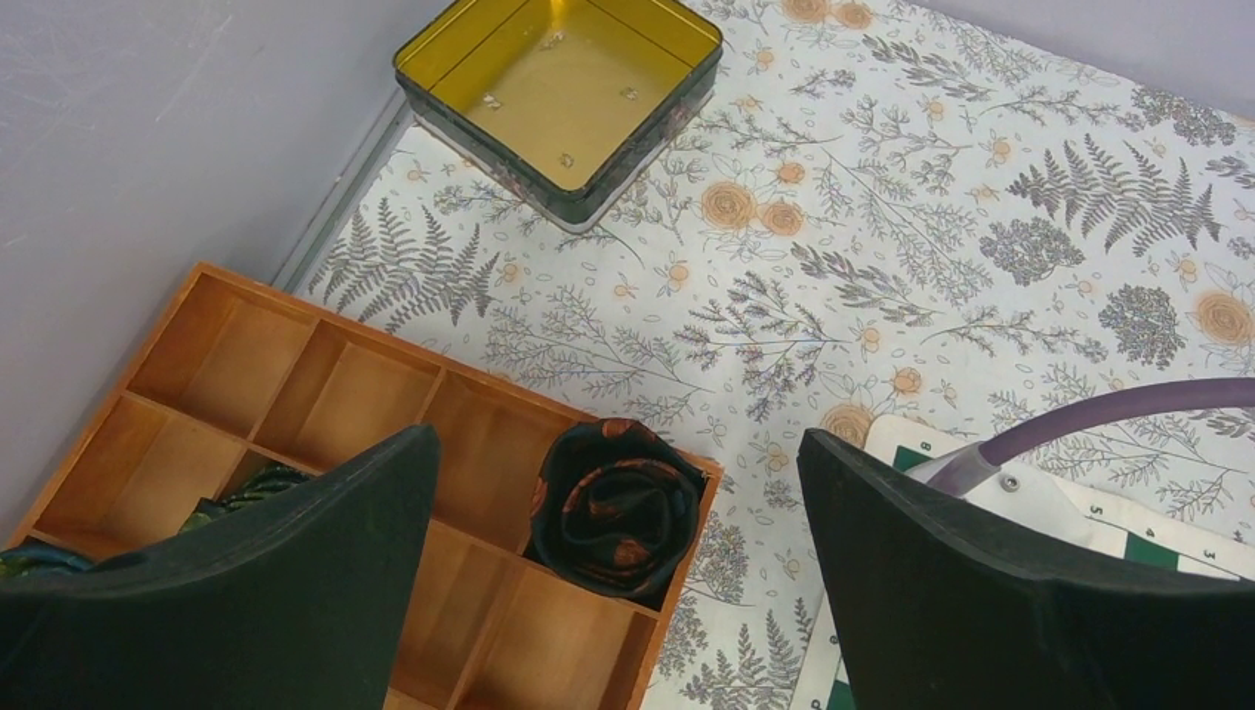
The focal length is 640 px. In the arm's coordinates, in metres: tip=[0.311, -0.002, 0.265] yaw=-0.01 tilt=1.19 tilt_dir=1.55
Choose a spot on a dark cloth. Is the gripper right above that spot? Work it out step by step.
Dark cloth: pixel (616, 499)
Going straight down, the gripper lands at: (617, 515)
Offset right in the image ~ 0.000 m
Offset up in the image ~ 0.008 m
Image right, in the arm's axes = (cos(yaw), sin(yaw)) = (cos(-0.01), sin(-0.01)) = (1.000, -0.010)
Image up, in the arm's axes = (-sin(yaw), cos(yaw)) = (0.010, 1.000)
Move = offset right * image right + offset up * image up = 0.000 * (1.000, -0.010) + 0.008 * (0.010, 1.000) = (0.000, 0.008) m
New position = tip + move = (0.311, -0.002) + (0.000, 0.008) = (0.311, 0.006) m
Length of the move = sqrt(0.000**2 + 0.008**2) = 0.008 m
Lined up (within 0.02 m)? 0.008 < 0.02, so yes
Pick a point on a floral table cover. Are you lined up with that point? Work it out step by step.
Floral table cover: pixel (930, 237)
Going straight down, the gripper lands at: (617, 515)
Offset right in the image ~ 0.225 m
Offset up in the image ~ 0.201 m
Image right, in the arm's axes = (cos(yaw), sin(yaw)) = (cos(-0.01), sin(-0.01)) = (1.000, -0.010)
Image up, in the arm's axes = (-sin(yaw), cos(yaw)) = (0.010, 1.000)
Move = offset right * image right + offset up * image up = 0.225 * (1.000, -0.010) + 0.201 * (0.010, 1.000) = (0.227, 0.199) m
New position = tip + move = (0.311, -0.002) + (0.227, 0.199) = (0.538, 0.197) m
Length of the move = sqrt(0.227**2 + 0.199**2) = 0.302 m
Lined up (within 0.02 m)? 0.302 >= 0.02, so no
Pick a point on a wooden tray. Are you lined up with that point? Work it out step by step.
Wooden tray: pixel (495, 610)
Going straight down, the gripper lands at: (617, 515)
Offset right in the image ~ -0.067 m
Offset up in the image ~ -0.050 m
Image right, in the arm's axes = (cos(yaw), sin(yaw)) = (cos(-0.01), sin(-0.01)) = (1.000, -0.010)
Image up, in the arm's axes = (-sin(yaw), cos(yaw)) = (0.010, 1.000)
Move = offset right * image right + offset up * image up = -0.067 * (1.000, -0.010) + (-0.050) * (0.010, 1.000) = (-0.068, -0.049) m
New position = tip + move = (0.311, -0.002) + (-0.068, -0.049) = (0.243, -0.051) m
Length of the move = sqrt((-0.068)**2 + (-0.049)**2) = 0.084 m
Lined up (within 0.02 m)? 0.084 >= 0.02, so no
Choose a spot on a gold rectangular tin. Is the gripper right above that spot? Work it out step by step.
Gold rectangular tin: pixel (555, 85)
Going straight down, the gripper lands at: (617, 515)
Offset right in the image ~ -0.050 m
Offset up in the image ~ 0.327 m
Image right, in the arm's axes = (cos(yaw), sin(yaw)) = (cos(-0.01), sin(-0.01)) = (1.000, -0.010)
Image up, in the arm's axes = (-sin(yaw), cos(yaw)) = (0.010, 1.000)
Move = offset right * image right + offset up * image up = -0.050 * (1.000, -0.010) + 0.327 * (0.010, 1.000) = (-0.047, 0.328) m
New position = tip + move = (0.311, -0.002) + (-0.047, 0.328) = (0.264, 0.326) m
Length of the move = sqrt((-0.047)**2 + 0.328**2) = 0.331 m
Lined up (within 0.02 m)? 0.331 >= 0.02, so no
